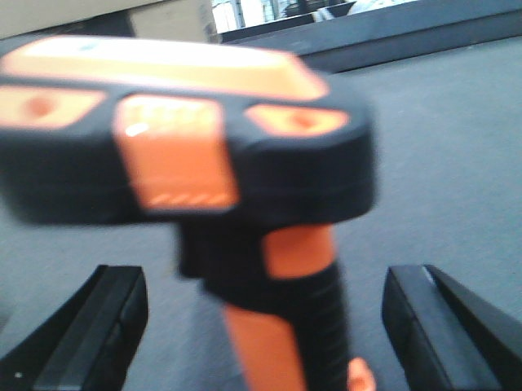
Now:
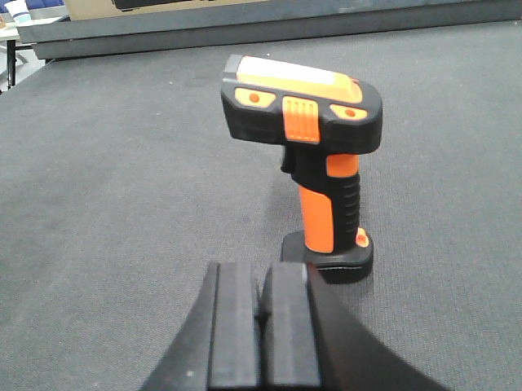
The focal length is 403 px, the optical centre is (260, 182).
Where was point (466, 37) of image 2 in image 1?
[422, 68]
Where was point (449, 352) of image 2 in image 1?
out of view
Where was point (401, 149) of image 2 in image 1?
[387, 202]
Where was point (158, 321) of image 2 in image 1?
out of view
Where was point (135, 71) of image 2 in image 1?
hidden
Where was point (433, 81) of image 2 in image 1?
[401, 115]
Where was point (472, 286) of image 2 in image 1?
out of view
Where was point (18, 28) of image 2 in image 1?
out of view
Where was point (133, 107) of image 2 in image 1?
hidden
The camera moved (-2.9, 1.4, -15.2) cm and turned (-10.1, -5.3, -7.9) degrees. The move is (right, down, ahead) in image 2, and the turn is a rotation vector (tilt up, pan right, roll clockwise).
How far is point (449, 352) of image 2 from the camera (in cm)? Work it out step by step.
Same point in image 1: out of view, so can't triangulate
Depth by eye ≈ 27.8 cm
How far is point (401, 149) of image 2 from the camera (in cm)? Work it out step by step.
Same point in image 1: (387, 202)
Lens distortion: small
Corrected for the turn = (387, 202) rotated by (10.1, 5.3, 7.9) degrees = (431, 151)
Shift in x = 431 - 401 = 30 px
Pixels from centre = 431 - 260 = 171 px
Depth = (focal length · move right - pixels from centre · move ahead) / shift = (403 · (-2.9) - 171 · (-15.2)) / 30 = (-1168.7 - (-2599.2)) / 30 = 1430.5 / 30 = 47.7 cm
